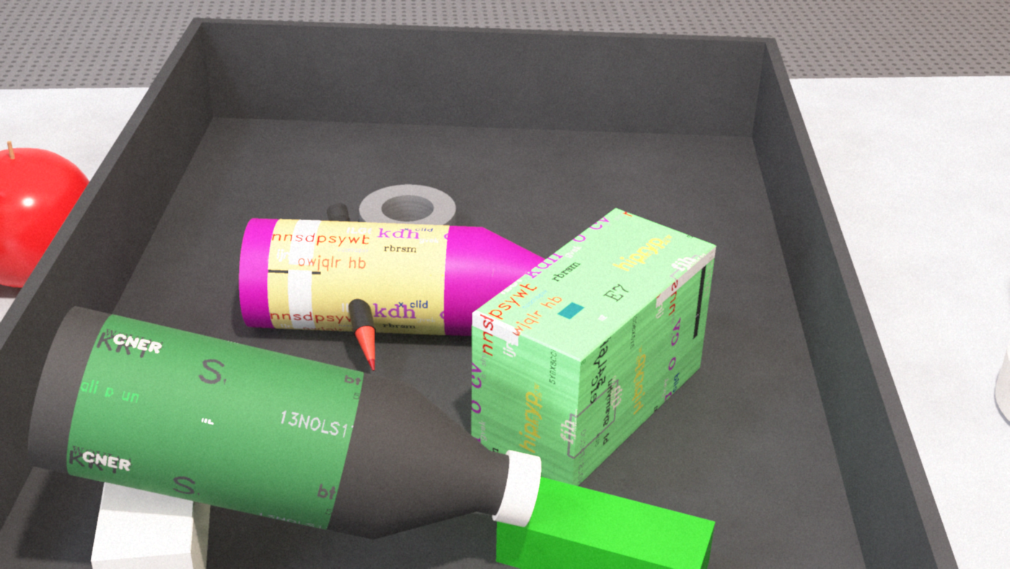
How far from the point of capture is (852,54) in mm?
2812

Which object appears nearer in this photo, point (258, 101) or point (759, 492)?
point (759, 492)

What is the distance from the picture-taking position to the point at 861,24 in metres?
2.959

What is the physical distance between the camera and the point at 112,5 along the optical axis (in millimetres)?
2959

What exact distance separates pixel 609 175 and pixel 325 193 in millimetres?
189

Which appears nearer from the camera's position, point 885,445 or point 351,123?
point 885,445

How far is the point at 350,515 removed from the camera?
0.511 m

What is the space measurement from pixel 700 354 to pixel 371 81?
34.6cm

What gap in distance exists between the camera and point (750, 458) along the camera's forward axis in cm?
62.5

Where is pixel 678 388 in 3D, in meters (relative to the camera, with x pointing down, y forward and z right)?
(0.054, 0.669, 0.090)

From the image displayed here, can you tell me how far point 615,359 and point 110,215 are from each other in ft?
0.987

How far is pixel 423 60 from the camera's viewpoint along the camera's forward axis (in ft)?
2.920

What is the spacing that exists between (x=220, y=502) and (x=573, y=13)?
2579 millimetres

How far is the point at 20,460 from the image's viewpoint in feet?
1.949

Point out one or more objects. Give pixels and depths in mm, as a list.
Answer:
- bottle [261,432]: 499 mm

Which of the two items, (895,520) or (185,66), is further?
(185,66)

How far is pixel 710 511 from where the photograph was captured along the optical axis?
59.4 cm

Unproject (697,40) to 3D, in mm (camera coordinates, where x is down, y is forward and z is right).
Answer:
(-166, 874, 131)
